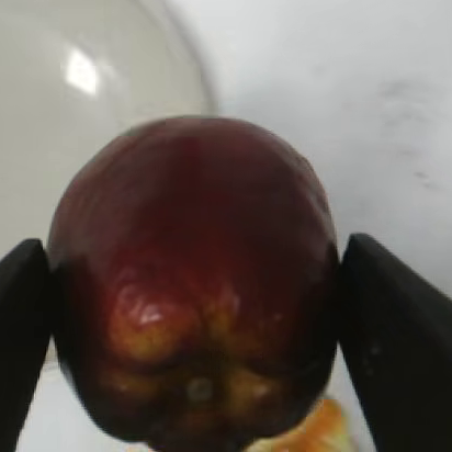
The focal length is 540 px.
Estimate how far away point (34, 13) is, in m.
0.241
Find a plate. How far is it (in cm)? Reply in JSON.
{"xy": [7, 52], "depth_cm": 24.5}
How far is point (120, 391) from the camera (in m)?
0.097
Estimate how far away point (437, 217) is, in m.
0.234
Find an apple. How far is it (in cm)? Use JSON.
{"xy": [192, 249], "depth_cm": 9.7}
